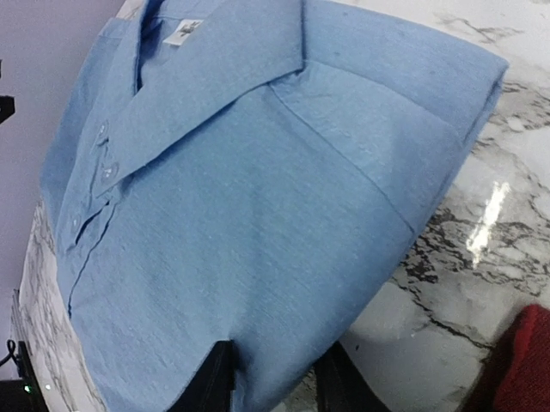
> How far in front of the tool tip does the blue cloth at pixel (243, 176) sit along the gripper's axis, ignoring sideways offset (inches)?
1.2
